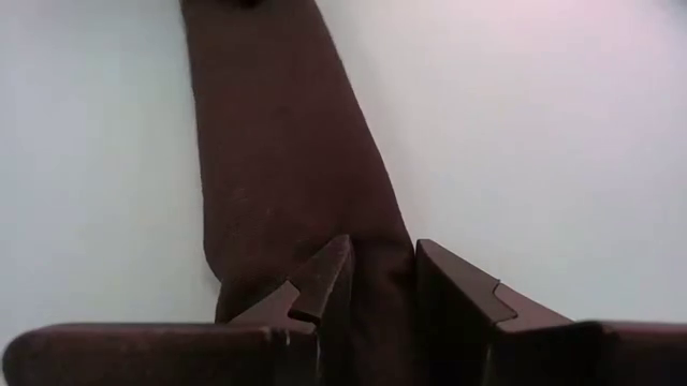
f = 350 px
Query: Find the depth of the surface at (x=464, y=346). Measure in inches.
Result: 2.6 in
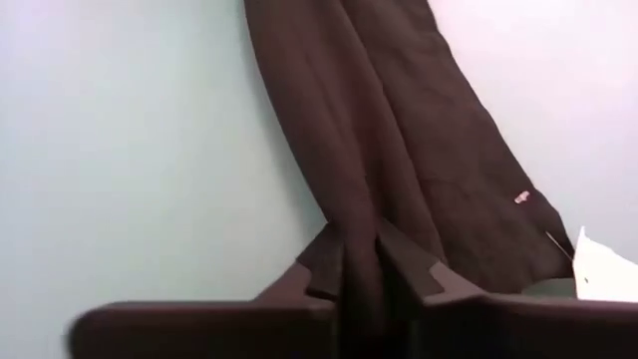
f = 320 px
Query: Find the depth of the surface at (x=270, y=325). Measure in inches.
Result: 1.3 in
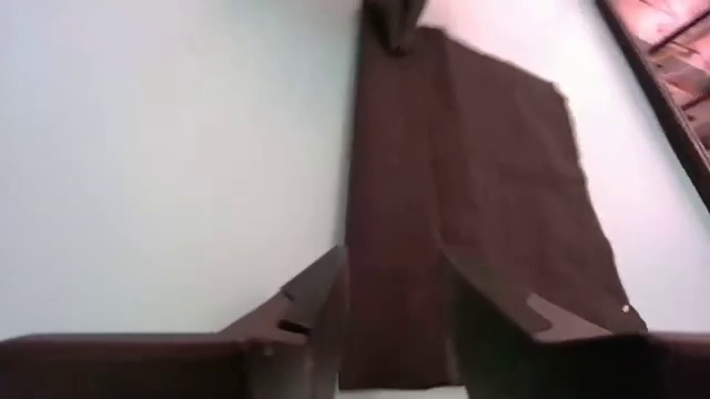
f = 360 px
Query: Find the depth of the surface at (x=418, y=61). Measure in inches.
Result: 10.2 in
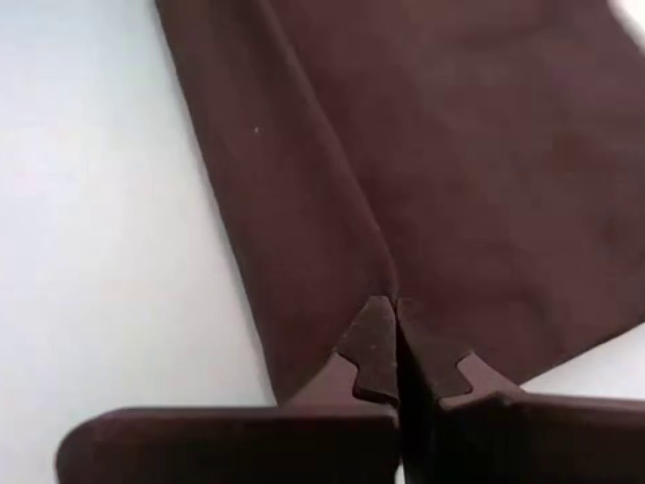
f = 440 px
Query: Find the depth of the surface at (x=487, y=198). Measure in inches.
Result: 6.4 in
